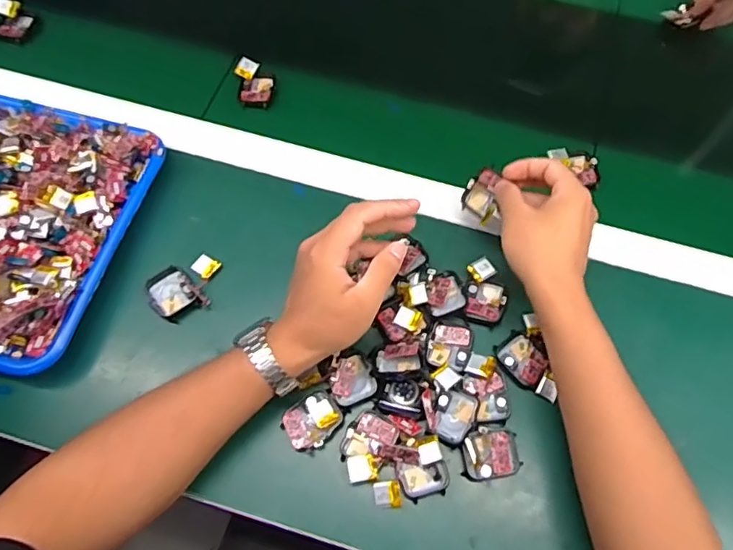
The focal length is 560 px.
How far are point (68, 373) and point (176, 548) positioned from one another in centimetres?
74.4

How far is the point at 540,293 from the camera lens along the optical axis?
411mm

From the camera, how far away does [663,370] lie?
0.50m

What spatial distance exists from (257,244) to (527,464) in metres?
0.32

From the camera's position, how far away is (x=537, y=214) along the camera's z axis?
0.43 meters

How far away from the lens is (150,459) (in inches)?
15.85

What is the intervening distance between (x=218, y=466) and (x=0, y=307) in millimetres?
229

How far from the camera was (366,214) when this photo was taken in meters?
0.40

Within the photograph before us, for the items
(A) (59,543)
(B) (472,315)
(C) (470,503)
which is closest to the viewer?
(A) (59,543)

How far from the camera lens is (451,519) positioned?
1.398 feet

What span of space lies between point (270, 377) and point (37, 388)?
21.5cm

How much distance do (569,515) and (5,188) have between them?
54.4 centimetres

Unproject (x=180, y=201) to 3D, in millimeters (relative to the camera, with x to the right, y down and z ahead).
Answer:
(-172, -68, 531)

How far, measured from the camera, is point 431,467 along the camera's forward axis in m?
0.43

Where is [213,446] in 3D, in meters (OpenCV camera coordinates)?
(-0.113, 0.128, 0.425)

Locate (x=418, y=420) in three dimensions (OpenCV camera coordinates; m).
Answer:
(0.043, 0.117, 0.449)

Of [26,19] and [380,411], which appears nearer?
[380,411]

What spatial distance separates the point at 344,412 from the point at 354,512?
77mm

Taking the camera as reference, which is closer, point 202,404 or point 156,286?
point 202,404

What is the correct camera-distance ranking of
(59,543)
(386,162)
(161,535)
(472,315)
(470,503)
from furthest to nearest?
(161,535) > (386,162) > (472,315) > (470,503) > (59,543)

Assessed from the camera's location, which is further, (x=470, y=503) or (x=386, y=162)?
(x=386, y=162)

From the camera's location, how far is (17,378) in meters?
0.48

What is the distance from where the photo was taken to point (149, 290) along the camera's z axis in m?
0.50
